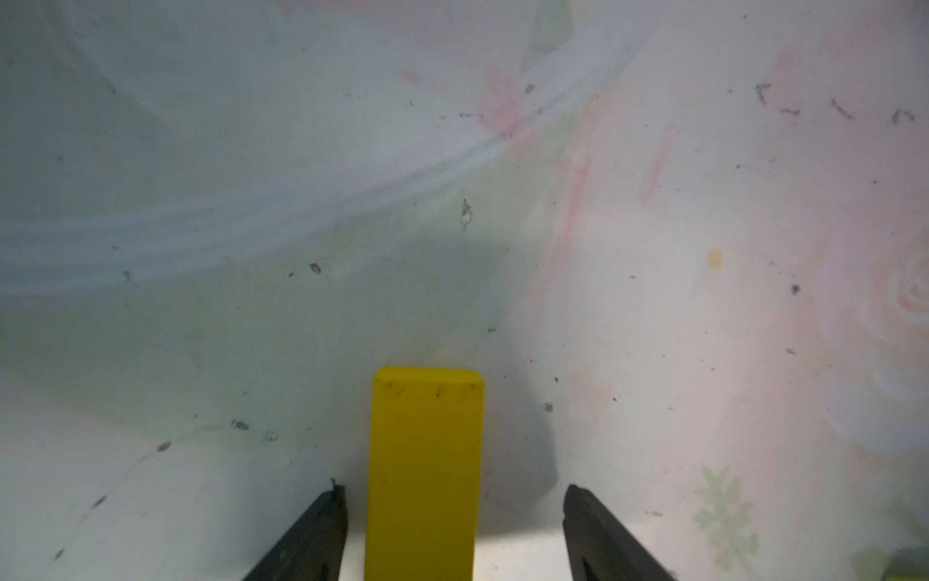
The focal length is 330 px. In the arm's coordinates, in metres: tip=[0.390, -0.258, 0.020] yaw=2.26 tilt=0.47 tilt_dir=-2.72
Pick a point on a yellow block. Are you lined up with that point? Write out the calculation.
Yellow block: pixel (424, 453)
Where the gripper would land: (455, 493)
Gap right in the image ≈ -0.009 m
Gap up in the image ≈ 0.017 m
Image right, in the arm's axes = (cos(yaw), sin(yaw)) = (cos(2.26), sin(2.26)) = (-0.636, 0.772)
Image up, in the arm's axes = (-sin(yaw), cos(yaw)) = (-0.772, -0.636)
Move = gap right × image right + gap up × image up = -0.009 × (-0.636, 0.772) + 0.017 × (-0.772, -0.636) = (-0.007, -0.018) m
Goal = tip + move = (0.390, -0.258) + (-0.007, -0.018) = (0.383, -0.276) m
Length of the move = √((-0.007)² + (-0.018)²) = 0.019 m
Lined up (within 0.02 m)? 0.019 < 0.02, so yes
